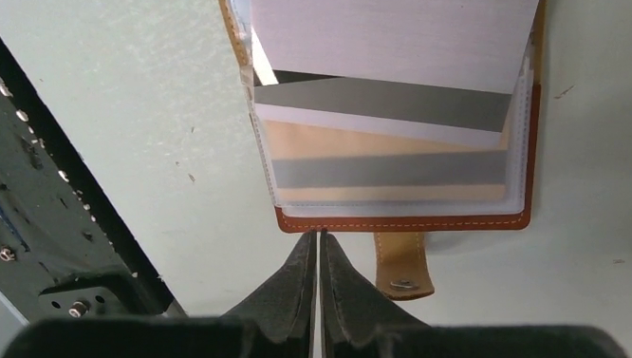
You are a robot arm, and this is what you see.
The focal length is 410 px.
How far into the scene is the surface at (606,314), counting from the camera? approx. 7 in
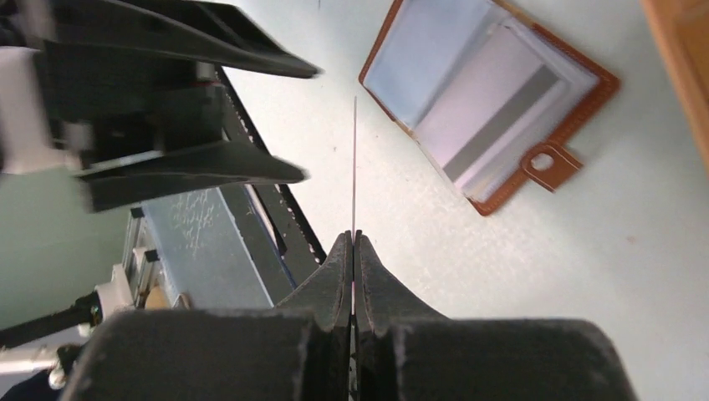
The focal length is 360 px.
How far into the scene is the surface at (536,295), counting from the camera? approx. 9 in
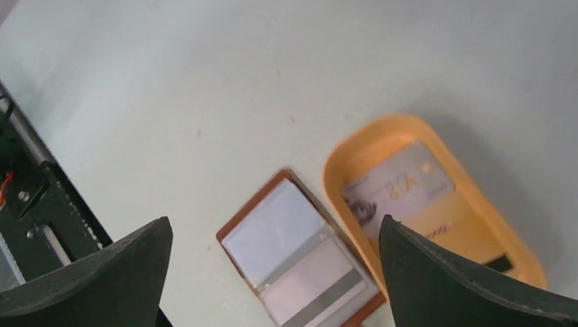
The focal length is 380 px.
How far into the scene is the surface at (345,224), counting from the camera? approx. 13 in
